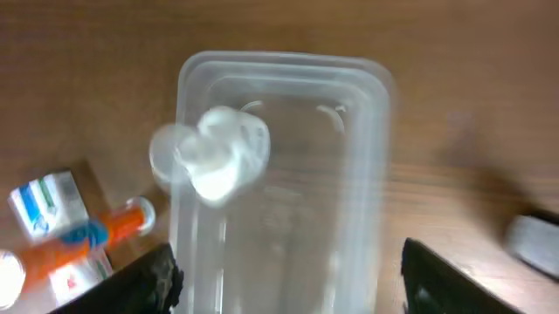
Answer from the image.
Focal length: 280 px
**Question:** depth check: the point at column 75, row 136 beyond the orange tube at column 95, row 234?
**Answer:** yes

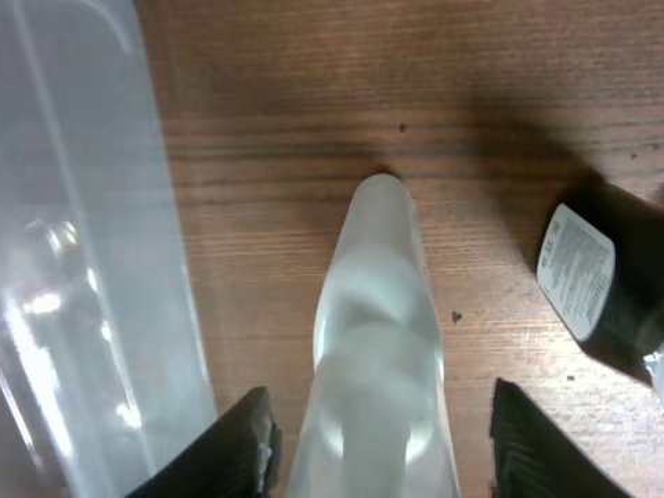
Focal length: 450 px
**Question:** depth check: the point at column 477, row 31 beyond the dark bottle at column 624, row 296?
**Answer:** yes

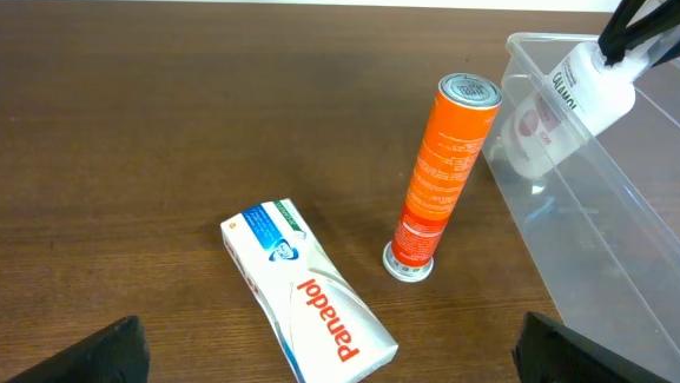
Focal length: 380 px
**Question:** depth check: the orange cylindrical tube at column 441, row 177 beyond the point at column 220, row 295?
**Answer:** no

